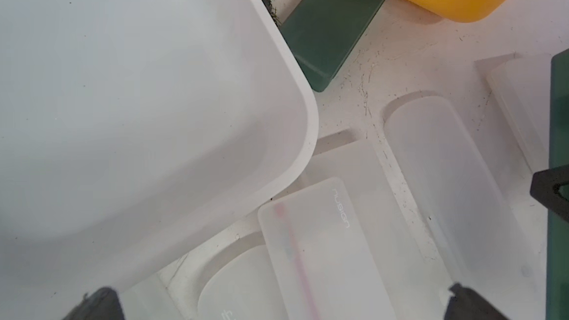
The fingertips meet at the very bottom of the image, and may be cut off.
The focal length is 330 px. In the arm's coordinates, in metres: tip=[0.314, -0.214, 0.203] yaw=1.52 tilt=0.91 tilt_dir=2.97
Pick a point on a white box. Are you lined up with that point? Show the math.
White box: at (30, 58)
Spot straight below the gripper: (257, 292)
Offset right in the picture: about -0.194 m
Offset up in the picture: about 0.165 m
Picture right, in the arm's axes = (cos(yaw), sin(yaw)) = (cos(1.52), sin(1.52)) = (0.051, 0.999)
Picture up, in the arm's axes = (-sin(yaw), cos(yaw)) = (-0.999, 0.051)
Move = offset right * picture right + offset up * picture up = -0.194 * (0.051, 0.999) + 0.165 * (-0.999, 0.051) = (-0.175, -0.185) m
New position = tip + move = (0.314, -0.214) + (-0.175, -0.185) = (0.139, -0.399) m
Distance to move = sqrt((-0.175)^2 + (-0.185)^2) = 0.255 m
Lined up (within 0.02 m)? 0.255 >= 0.02, so no
